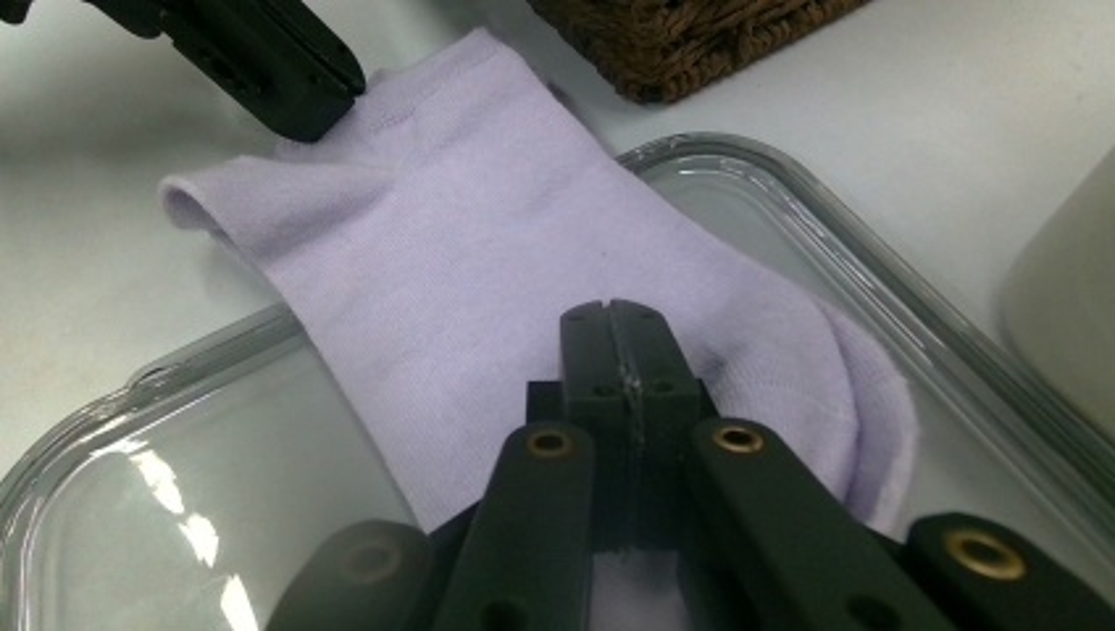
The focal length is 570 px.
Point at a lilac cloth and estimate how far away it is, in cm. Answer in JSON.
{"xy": [440, 227], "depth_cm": 12.9}
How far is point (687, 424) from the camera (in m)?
0.073
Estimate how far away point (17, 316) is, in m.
0.152
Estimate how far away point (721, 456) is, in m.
0.064
